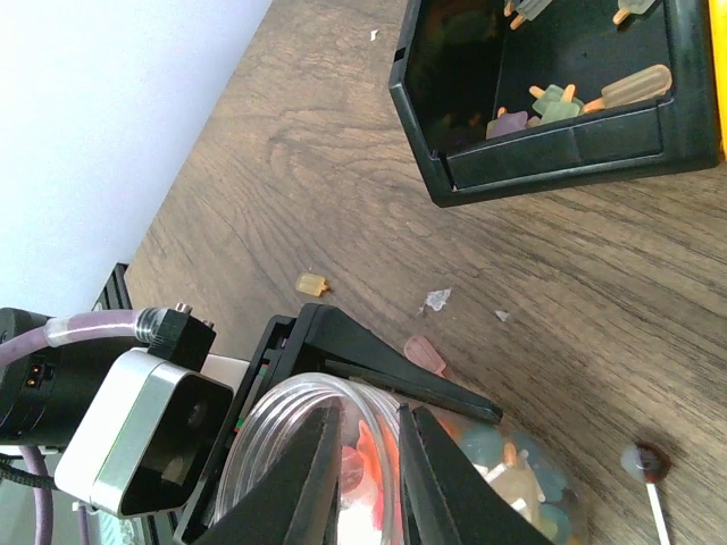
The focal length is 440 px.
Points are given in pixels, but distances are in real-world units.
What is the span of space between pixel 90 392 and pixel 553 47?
0.966ft

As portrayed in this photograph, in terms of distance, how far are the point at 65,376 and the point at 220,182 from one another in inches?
14.23

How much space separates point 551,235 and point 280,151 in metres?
0.297

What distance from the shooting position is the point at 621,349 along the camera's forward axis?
7.05 inches

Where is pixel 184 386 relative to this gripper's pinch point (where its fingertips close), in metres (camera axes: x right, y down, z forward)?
(-0.055, 0.000, 0.038)

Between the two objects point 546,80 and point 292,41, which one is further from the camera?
point 292,41

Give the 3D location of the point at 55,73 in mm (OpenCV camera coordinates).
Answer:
(-382, -249, 547)

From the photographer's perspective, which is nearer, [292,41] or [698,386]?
[698,386]

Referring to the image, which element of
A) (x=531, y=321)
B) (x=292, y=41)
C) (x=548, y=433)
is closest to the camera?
(x=548, y=433)

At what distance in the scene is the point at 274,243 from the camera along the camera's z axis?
0.388 meters

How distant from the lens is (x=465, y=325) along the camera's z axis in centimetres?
23.3

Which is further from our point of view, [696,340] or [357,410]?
[696,340]

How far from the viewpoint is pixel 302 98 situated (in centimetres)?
43.9

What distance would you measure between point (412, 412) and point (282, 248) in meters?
0.303

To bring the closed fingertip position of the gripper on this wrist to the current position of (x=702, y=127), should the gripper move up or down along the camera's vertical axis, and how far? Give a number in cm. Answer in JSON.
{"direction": "up", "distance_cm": 8.3}

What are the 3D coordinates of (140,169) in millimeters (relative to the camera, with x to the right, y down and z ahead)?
(-325, -151, 648)

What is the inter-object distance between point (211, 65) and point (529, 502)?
2.221 feet

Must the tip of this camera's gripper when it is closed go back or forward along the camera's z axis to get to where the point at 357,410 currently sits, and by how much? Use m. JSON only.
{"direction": "forward", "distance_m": 0.023}

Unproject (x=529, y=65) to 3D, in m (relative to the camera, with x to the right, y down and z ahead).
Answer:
(0.098, -0.120, 0.254)

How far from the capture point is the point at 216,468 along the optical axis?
0.171 metres

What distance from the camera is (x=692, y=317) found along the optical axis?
0.166m

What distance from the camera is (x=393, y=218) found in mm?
295

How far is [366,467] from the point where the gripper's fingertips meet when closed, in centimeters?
2.9

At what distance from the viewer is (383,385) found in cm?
17.0

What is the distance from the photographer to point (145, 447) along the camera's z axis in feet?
0.402

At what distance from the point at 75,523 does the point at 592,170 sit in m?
0.599

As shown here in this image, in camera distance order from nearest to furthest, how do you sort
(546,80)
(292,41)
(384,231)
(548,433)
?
(548,433) → (546,80) → (384,231) → (292,41)
